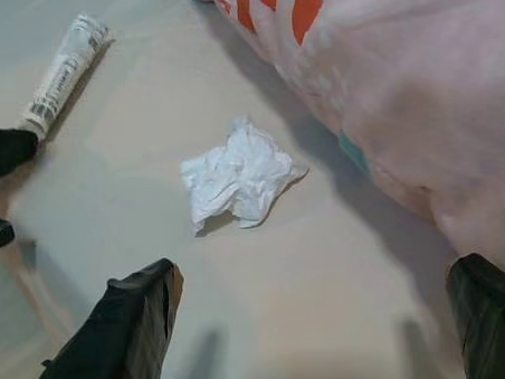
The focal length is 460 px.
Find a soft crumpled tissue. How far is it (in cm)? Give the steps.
Pixel: (238, 174)
Opposite edges: (192, 223), (272, 140)
Span in the image = sqrt((272 - 192)^2 + (223 - 140)^2) = 115 px
Physical span ≈ 5.6 cm
Distance from the camera = focal length * physical span / span in the image = 460 * 5.6 / 115 = 22.4 cm
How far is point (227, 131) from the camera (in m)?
0.244
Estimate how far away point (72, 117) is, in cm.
29.5
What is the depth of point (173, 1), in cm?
38.4
